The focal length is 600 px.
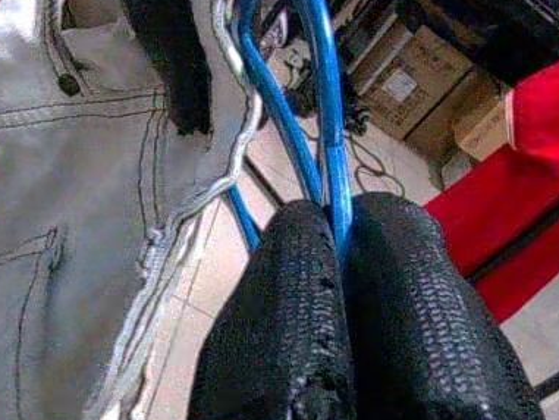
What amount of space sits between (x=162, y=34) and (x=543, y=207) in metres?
0.84

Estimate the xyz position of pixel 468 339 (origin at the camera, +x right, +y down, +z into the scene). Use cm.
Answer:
(1.9, 1.3, 6.2)

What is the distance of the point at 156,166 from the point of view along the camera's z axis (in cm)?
19.5

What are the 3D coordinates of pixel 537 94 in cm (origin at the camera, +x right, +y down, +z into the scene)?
(37.3, -16.7, 82.9)

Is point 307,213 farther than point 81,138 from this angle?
No

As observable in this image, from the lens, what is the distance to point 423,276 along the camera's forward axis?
0.227 ft

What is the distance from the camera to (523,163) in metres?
0.86

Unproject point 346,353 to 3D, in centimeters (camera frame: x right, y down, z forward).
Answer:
(0.7, 1.5, 6.3)

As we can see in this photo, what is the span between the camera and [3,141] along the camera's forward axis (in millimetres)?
234

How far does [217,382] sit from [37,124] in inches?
7.58

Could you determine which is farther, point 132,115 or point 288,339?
point 132,115

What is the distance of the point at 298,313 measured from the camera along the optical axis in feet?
0.21

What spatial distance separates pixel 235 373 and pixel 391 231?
2.8cm

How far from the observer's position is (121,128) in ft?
0.69

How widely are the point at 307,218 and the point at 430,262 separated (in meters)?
0.02

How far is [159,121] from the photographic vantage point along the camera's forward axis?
0.652 ft

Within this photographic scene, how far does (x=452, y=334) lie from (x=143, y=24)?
14.1 cm

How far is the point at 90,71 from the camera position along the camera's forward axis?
0.708ft

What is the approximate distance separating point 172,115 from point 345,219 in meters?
0.11

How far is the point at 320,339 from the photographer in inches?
2.43

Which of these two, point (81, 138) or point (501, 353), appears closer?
point (501, 353)
